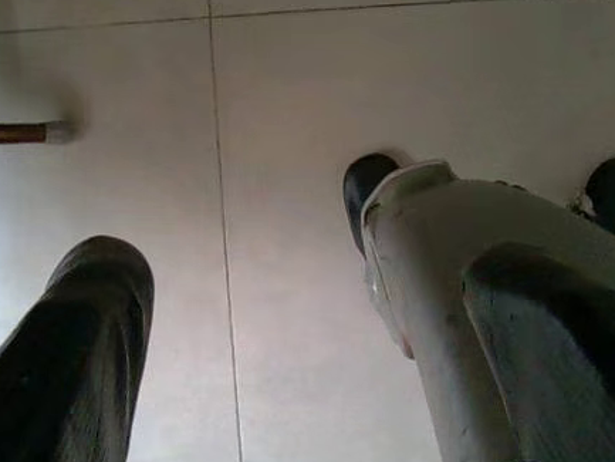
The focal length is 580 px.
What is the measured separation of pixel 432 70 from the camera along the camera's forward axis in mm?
589

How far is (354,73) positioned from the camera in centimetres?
58.8

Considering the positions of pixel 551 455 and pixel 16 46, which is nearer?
pixel 551 455

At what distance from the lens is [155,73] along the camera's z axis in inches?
23.00

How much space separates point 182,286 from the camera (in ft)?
2.108

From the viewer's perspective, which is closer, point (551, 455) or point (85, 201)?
point (551, 455)

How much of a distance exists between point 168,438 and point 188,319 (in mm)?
160

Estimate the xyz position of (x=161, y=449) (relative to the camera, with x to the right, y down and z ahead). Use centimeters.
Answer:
(-17.9, 26.7, 69.8)

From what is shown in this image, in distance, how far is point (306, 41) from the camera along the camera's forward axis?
1.902 ft

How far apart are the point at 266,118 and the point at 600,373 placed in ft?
1.812

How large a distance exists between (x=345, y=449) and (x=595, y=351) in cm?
67.7

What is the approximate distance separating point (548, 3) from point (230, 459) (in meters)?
0.612

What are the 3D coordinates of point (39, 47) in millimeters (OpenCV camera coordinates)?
(-276, -189, 578)

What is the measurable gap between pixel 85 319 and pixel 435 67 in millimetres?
568

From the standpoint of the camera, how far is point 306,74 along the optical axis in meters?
0.588

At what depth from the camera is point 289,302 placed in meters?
0.649

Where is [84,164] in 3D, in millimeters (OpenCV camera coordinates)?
(-239, -72, 608)

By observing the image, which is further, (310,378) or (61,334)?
(310,378)

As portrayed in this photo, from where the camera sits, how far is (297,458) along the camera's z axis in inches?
27.59

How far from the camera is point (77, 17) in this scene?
22.44 inches

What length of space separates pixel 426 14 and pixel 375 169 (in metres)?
0.159
